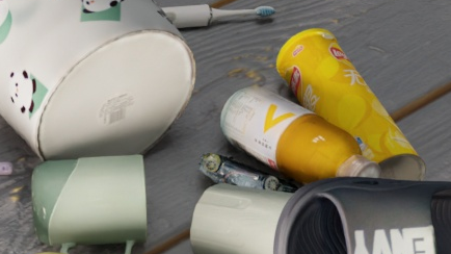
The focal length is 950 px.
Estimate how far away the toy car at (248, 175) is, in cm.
95.1
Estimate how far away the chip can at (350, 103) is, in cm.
99.2
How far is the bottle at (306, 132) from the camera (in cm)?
93.8
